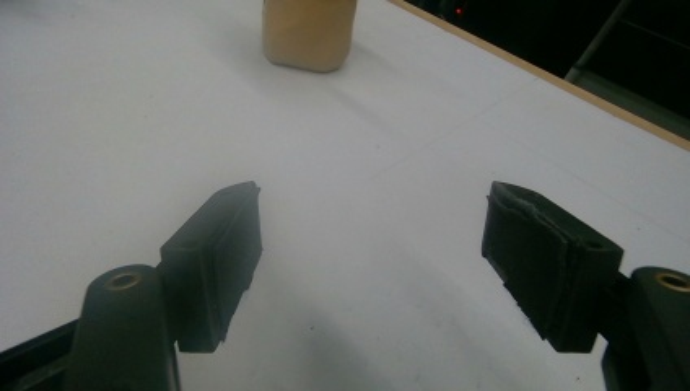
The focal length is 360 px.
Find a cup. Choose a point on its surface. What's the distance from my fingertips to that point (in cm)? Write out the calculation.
Where the fingertips would meet: pixel (372, 215), depth ≈ 11.2 cm
Cup: pixel (311, 33), depth ≈ 25.0 cm
Forward = object depth - fingertip depth = 25.0 - 11.2 = 13.8 cm
Right of the fingertips ≈ -3.2 cm
Down from the fingertips ≈ -12.1 cm
Straight-line distance = sqrt(forward^2 + right^2 + down^2) = sqrt(13.8^2 + (-3.2)^2 + (-12.1)^2) = 18.6 cm
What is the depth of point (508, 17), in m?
1.46
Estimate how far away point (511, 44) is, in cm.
148.2
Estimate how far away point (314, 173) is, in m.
0.19
